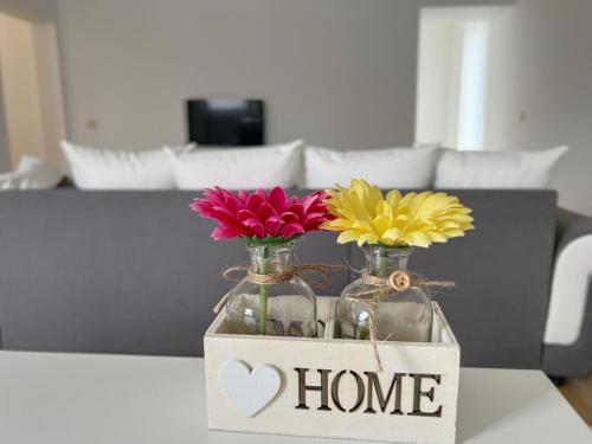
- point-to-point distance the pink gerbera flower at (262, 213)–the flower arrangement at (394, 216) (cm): 8.7
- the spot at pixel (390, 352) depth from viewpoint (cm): 46.0
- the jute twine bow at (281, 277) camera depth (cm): 48.4
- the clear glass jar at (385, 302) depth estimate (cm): 48.5
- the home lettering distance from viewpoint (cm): 46.8
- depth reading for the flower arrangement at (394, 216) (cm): 46.5
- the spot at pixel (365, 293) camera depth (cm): 48.0
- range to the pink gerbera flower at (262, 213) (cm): 46.5
